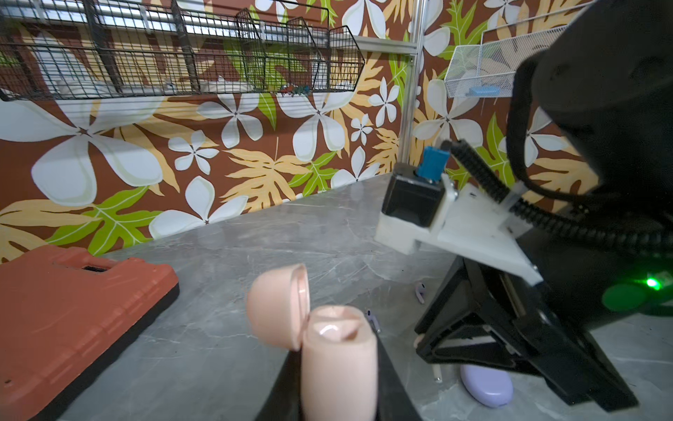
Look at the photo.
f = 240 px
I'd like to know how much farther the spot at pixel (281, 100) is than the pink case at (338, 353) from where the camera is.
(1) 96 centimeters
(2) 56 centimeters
2

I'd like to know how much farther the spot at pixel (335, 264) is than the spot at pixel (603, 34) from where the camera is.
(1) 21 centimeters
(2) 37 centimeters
2

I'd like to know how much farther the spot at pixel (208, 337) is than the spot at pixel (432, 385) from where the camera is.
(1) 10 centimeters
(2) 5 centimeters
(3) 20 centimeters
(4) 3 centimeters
2

